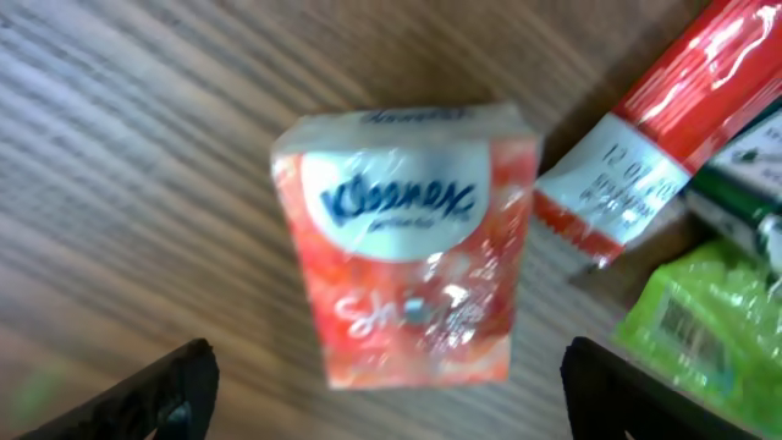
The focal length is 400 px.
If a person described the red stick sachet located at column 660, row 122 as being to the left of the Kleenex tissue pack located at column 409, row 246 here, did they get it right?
No.
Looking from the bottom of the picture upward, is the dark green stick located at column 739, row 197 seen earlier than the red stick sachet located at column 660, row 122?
Yes.
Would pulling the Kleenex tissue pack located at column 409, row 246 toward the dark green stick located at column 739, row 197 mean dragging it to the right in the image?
Yes.
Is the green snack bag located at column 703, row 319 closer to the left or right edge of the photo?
Right.
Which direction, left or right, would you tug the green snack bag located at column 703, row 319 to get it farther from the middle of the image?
Right.
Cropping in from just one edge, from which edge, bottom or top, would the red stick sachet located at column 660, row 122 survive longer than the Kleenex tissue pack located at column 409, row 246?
Bottom.
